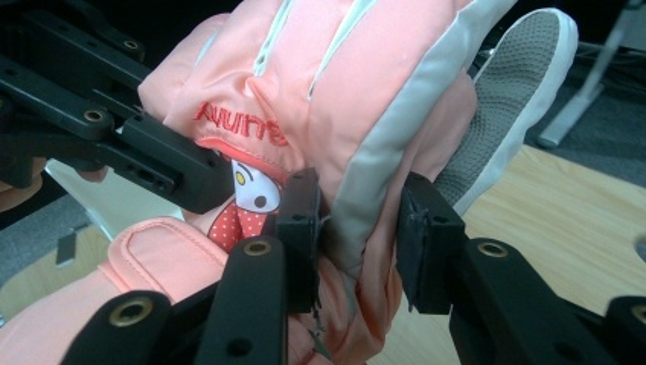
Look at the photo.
point <300, 238> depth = 0.07 m
point <367, 168> distance from point <92, 244> = 0.47 m
larger camera distance point <575, 105> or point <367, 168> = Point <575, 105>
distance between point <211, 196> and point <567, 292> = 0.36 m
